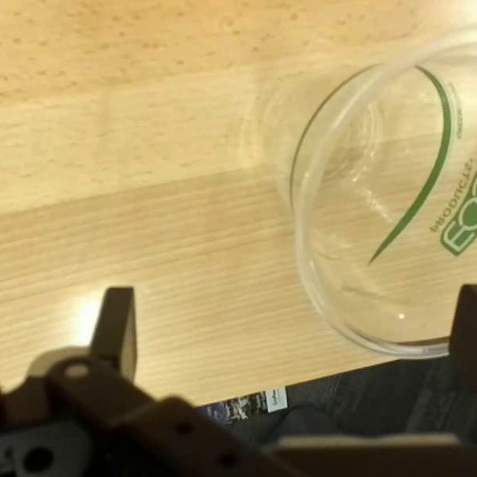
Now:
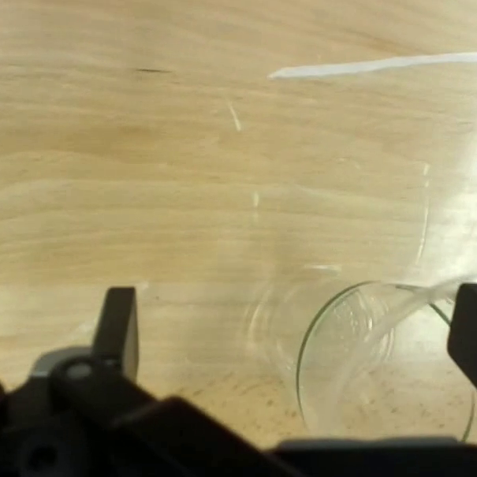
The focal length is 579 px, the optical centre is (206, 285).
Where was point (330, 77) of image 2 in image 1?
out of view
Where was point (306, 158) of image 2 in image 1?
out of view
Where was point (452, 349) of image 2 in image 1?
moved
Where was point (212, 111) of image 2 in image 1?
out of view
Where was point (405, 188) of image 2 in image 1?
out of view
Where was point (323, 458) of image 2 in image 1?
on the gripper
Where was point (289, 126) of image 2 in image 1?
out of view
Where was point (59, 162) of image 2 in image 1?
out of view
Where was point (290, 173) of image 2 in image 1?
out of view
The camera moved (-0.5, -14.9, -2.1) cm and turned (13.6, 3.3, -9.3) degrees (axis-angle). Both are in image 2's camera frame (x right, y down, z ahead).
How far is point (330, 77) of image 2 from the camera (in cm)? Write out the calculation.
Same point in image 1: out of view, so can't triangulate
Estimated depth ≈ 24.5 cm
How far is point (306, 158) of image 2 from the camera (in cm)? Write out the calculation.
Same point in image 1: out of view, so can't triangulate
Estimated depth ≈ 24.8 cm
